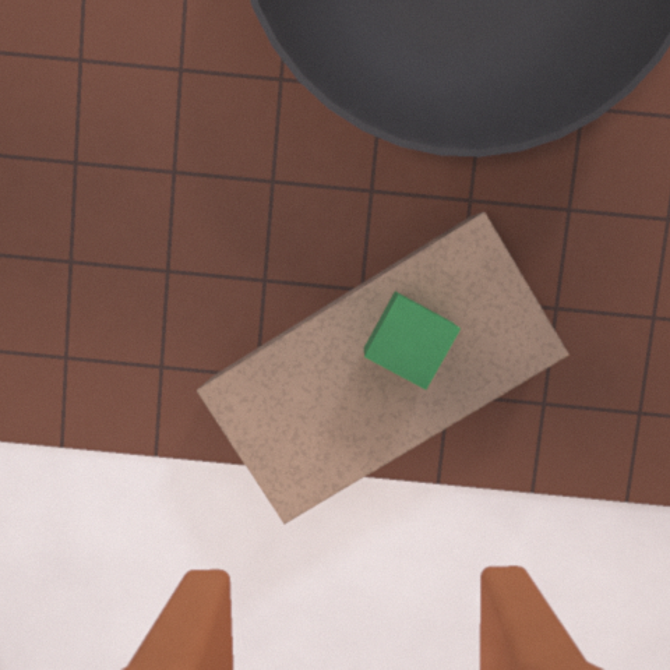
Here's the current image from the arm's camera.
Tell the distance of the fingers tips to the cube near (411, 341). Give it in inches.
6.6 in

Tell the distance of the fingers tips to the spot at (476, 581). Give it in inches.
10.5 in

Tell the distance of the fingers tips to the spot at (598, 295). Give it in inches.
10.5 in

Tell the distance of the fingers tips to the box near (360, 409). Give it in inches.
7.6 in

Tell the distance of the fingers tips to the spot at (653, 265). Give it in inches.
11.1 in

